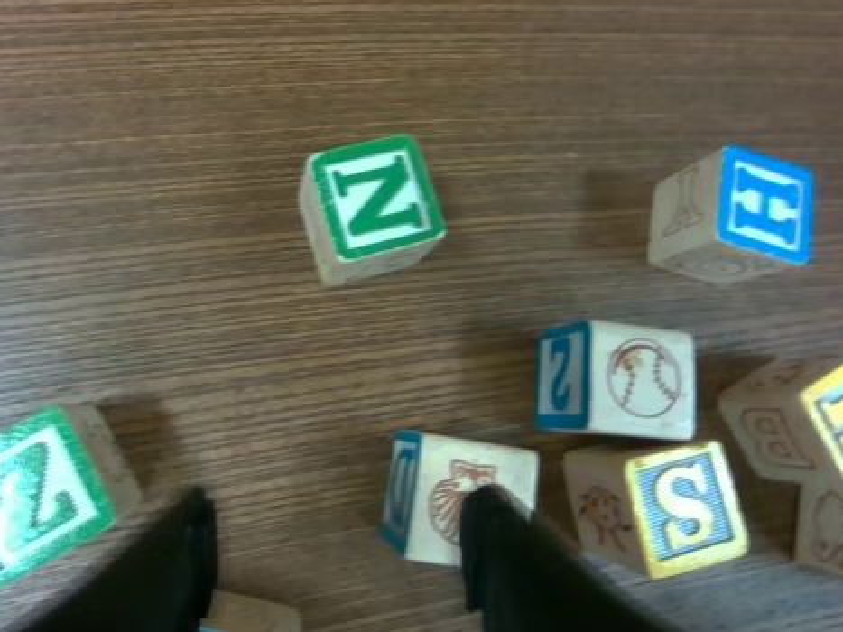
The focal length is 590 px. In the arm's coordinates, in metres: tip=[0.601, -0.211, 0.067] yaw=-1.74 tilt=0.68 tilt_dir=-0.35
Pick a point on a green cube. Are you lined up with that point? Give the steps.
Green cube: at (35, 490)
Spot straight below the gripper: (306, 478)
Error right in the image ~ -0.064 m
Error up in the image ~ -0.001 m
Image right, in the arm's axes = (cos(yaw), sin(yaw)) = (cos(-1.74), sin(-1.74)) = (-0.168, -0.986)
Image up, in the arm's axes = (-sin(yaw), cos(yaw)) = (0.986, -0.168)
Move = error right * image right + error up * image up = -0.064 * (-0.168, -0.986) + (-0.001) * (0.986, -0.168) = (0.010, 0.063) m
Goal = tip + move = (0.601, -0.211) + (0.010, 0.063) = (0.611, -0.148) m
Distance to move = sqrt(0.010**2 + 0.063**2) = 0.064 m
Lined up (within 0.02 m)? 0.064 >= 0.02, so no
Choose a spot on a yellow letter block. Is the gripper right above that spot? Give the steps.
Yellow letter block: at (654, 495)
Spot straight below the gripper: (306, 478)
Error right in the image ~ 0.086 m
Error up in the image ~ -0.001 m
Image right, in the arm's axes = (cos(yaw), sin(yaw)) = (cos(-1.74), sin(-1.74)) = (-0.168, -0.986)
Image up, in the arm's axes = (-sin(yaw), cos(yaw)) = (0.986, -0.168)
Move = error right * image right + error up * image up = 0.086 * (-0.168, -0.986) + (-0.001) * (0.986, -0.168) = (-0.015, -0.085) m
Goal = tip + move = (0.601, -0.211) + (-0.015, -0.085) = (0.586, -0.296) m
Distance to move = sqrt((-0.015)**2 + (-0.085)**2) = 0.086 m
Lined up (within 0.02 m)? 0.086 >= 0.02, so no
